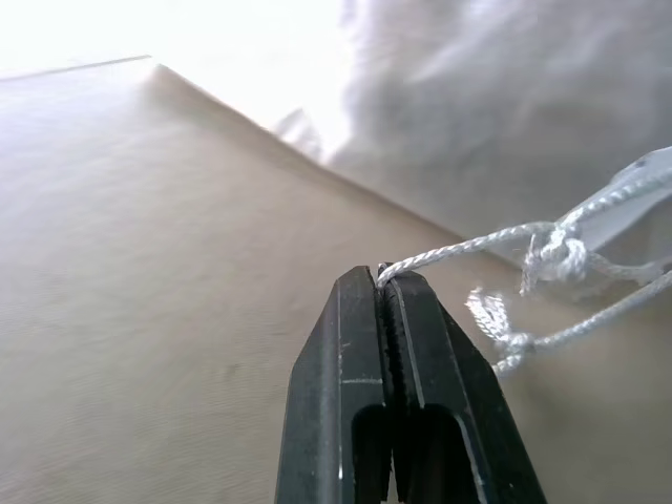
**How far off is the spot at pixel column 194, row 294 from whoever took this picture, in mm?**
125 millimetres.

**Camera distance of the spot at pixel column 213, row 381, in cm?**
10.6 centimetres.

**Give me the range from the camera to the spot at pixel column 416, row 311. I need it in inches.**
2.9 inches.

